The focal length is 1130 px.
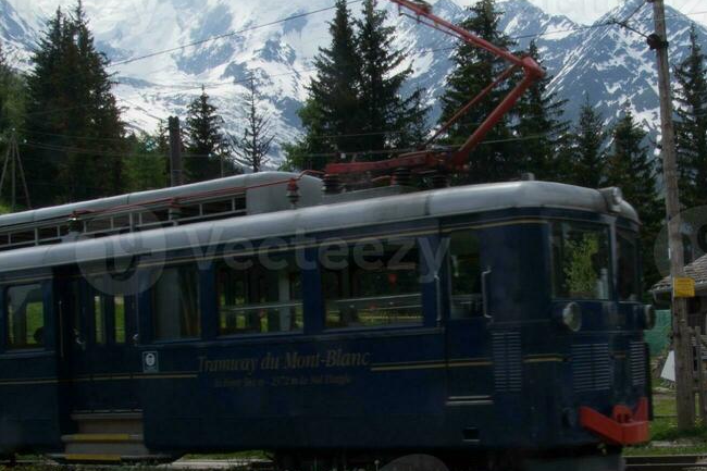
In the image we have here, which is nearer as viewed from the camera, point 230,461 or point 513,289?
point 513,289

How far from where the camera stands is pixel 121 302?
1376cm

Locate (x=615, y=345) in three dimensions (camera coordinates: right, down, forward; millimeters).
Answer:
(2612, 1096, 11021)

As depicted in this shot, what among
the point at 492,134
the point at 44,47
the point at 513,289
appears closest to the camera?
the point at 513,289

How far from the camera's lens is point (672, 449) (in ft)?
50.6

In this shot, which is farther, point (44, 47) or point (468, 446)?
point (44, 47)

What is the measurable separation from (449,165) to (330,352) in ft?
7.93

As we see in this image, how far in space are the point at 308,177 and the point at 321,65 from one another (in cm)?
3609

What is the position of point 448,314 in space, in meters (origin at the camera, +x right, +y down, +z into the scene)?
(0.91, 0.76, 10.69)

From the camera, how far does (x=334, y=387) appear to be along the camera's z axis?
11.5m

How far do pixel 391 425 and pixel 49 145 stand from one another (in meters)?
61.0

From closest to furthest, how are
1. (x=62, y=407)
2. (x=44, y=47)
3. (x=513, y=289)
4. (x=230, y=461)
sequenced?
(x=513, y=289) < (x=62, y=407) < (x=230, y=461) < (x=44, y=47)

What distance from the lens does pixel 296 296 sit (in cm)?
1187

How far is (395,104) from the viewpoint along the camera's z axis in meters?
48.2

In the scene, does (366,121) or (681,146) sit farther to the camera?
(681,146)

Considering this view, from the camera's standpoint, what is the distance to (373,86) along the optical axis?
157ft

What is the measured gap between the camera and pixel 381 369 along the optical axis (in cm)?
1110

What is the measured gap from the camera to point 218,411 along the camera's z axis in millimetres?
12626

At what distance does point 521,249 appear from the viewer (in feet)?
34.2

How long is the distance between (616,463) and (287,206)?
15.4 feet

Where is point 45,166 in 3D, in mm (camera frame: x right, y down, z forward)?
(-18211, -4023, 70129)

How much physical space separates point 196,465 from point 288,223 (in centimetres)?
623

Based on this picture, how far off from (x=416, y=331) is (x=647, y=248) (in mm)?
41371
